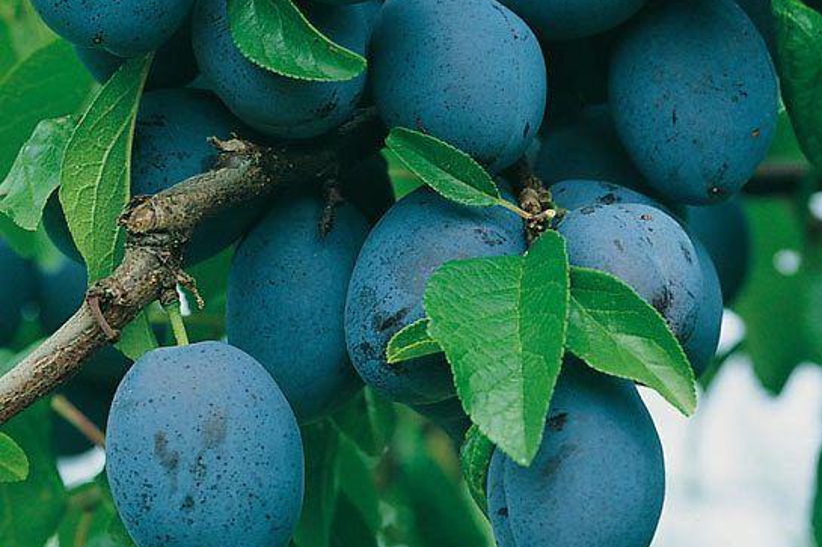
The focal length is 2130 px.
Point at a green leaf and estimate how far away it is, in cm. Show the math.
Location: (504, 338)
Opposite edges: (504, 256), (516, 461)
Size in pixels = sqrt((516 - 504)^2 + (461 - 256)^2) = 205 px
Actual size: about 3.6 cm
Distance from the camera = focal length * actual size / size in pixels = 2130 * 3.6 / 205 = 37.4 cm
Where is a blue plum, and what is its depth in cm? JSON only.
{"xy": [581, 498], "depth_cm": 38.3}
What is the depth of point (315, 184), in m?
0.437
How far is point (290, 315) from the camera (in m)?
0.421
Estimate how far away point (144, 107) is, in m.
0.434
